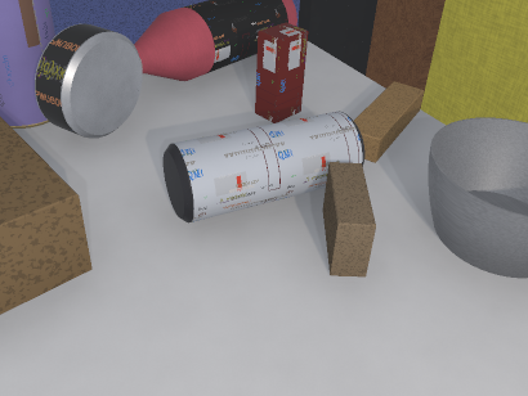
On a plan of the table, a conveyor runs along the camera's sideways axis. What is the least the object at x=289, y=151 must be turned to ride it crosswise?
Around 63°
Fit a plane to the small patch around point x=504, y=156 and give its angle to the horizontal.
Around 76°
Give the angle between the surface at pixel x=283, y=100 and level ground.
Around 90°
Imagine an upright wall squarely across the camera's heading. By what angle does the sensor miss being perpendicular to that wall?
Around 52°
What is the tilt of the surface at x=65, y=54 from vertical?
Around 52°
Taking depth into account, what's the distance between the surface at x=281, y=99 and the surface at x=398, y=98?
Around 0.11 m
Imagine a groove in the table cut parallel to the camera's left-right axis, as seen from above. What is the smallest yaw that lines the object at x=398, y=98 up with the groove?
Around 58°
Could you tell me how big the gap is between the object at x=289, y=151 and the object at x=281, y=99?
Around 0.06 m
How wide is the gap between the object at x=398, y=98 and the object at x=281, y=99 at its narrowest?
Around 0.06 m
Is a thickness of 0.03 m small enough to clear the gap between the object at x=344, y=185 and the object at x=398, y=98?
Yes
